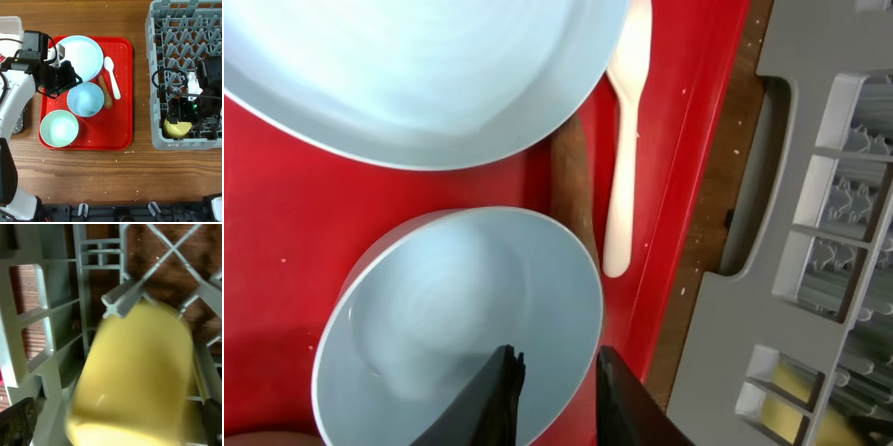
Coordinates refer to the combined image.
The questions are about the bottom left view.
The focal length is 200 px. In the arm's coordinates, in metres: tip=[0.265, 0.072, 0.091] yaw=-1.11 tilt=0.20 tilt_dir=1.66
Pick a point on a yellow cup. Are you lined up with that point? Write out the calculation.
Yellow cup: at (131, 377)
Going straight down, the gripper lands at: (122, 396)
Gap right in the picture ≈ 0.003 m
Gap up in the picture ≈ 0.005 m
Picture right, in the arm's axes = (cos(yaw), sin(yaw)) = (cos(-1.11), sin(-1.11)) = (0.445, -0.896)
Picture up, in the arm's axes = (-sin(yaw), cos(yaw)) = (0.896, 0.445)
Move = gap right × picture right + gap up × picture up = 0.003 × (0.445, -0.896) + 0.005 × (0.896, 0.445) = (0.006, 0.000) m
Goal = tip + move = (0.265, 0.072) + (0.006, 0.000) = (0.271, 0.072) m
Distance to move = √(0.006² + 0.000²) = 0.006 m
Lined up (within 0.02 m)? 0.006 < 0.02, so yes
